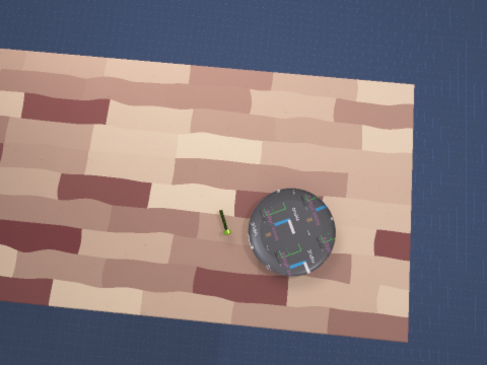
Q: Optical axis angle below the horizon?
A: Approx. 80 degrees.
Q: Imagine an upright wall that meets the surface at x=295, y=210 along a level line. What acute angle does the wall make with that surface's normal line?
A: Approx. 0 degrees.
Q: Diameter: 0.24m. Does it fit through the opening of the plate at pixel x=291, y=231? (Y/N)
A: N.
